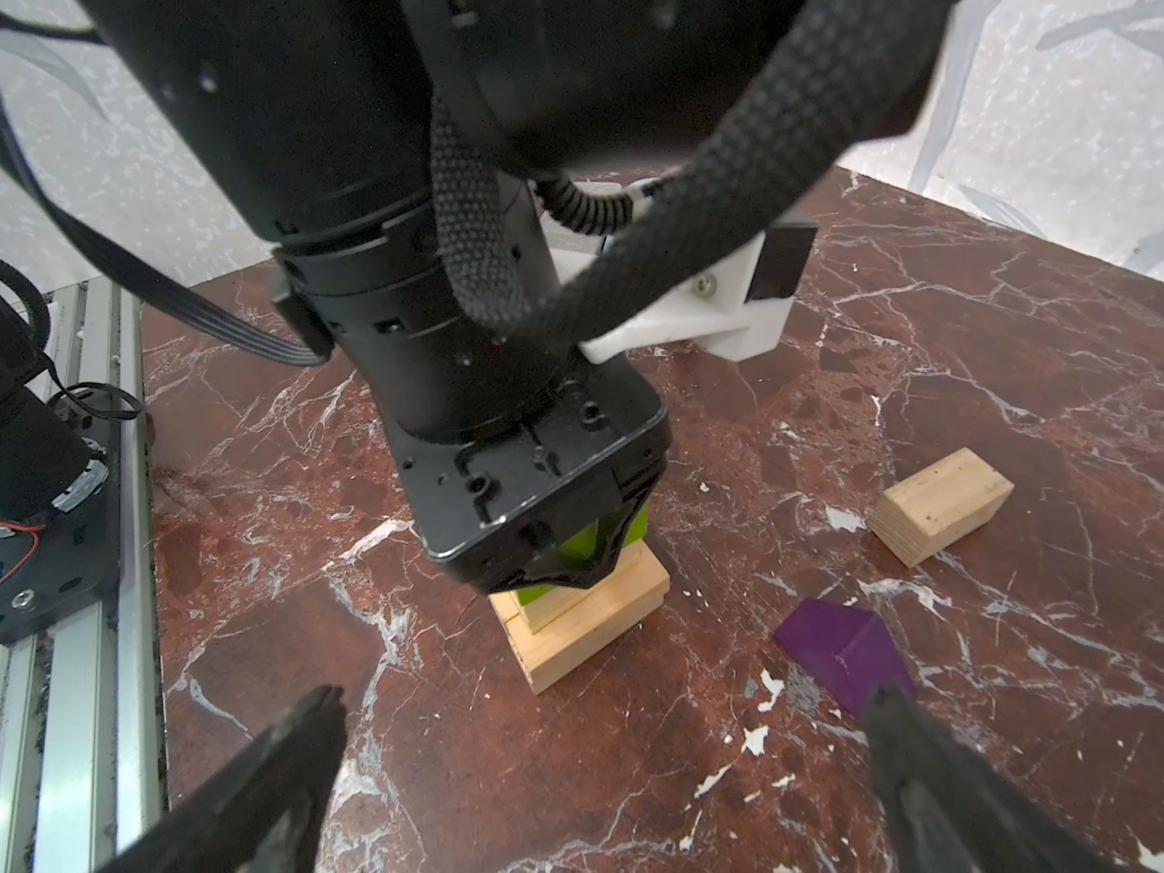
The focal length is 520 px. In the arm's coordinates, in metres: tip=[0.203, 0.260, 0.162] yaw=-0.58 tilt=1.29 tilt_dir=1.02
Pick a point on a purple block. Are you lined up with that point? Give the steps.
Purple block: pixel (837, 638)
Where the gripper would land if lowered vertically: (623, 868)
Gap right in the picture ~ 0.096 m
Gap up in the picture ~ 0.067 m
Picture right, in the arm's axes = (cos(yaw), sin(yaw)) = (cos(-0.58), sin(-0.58)) = (0.836, -0.548)
Picture up, in the arm's axes = (-sin(yaw), cos(yaw)) = (0.548, 0.836)
Move = gap right * picture right + gap up * picture up = 0.096 * (0.836, -0.548) + 0.067 * (0.548, 0.836) = (0.117, 0.003) m
Goal = tip + move = (0.203, 0.260) + (0.117, 0.003) = (0.320, 0.263) m
Length of the move = sqrt(0.117**2 + 0.003**2) = 0.117 m
Lined up (within 0.02 m)? 0.117 >= 0.02, so no
